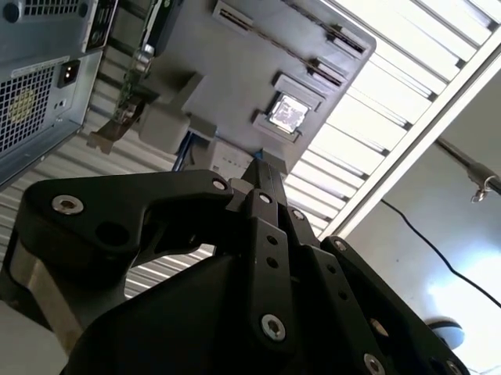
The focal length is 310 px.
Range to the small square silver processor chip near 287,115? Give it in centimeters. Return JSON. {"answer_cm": 34}
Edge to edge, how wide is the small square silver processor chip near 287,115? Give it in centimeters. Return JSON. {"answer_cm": 4}
